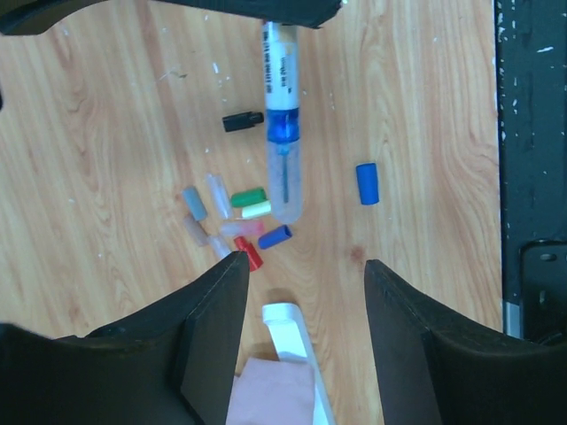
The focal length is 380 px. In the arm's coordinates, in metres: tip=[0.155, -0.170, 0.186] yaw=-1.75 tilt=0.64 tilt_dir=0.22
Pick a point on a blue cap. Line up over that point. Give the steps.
Blue cap: pixel (366, 168)
Spot straight below the gripper: (365, 182)
Gap right in the picture ≈ 0.000 m
Gap up in the picture ≈ 0.011 m
Picture right, in the arm's axes = (cos(yaw), sin(yaw)) = (cos(-1.75), sin(-1.75)) = (-0.178, -0.984)
Picture up, in the arm's axes = (-sin(yaw), cos(yaw)) = (0.984, -0.178)
Move = gap right · picture right + gap up · picture up = 0.000 · (-0.178, -0.984) + 0.011 · (0.984, -0.178) = (0.011, -0.002) m
Goal = tip + move = (0.155, -0.170) + (0.011, -0.002) = (0.166, -0.172) m
Length of the move = √(0.011² + (-0.002)²) = 0.011 m
Already lined up (within 0.02 m)? 0.011 < 0.02, so yes
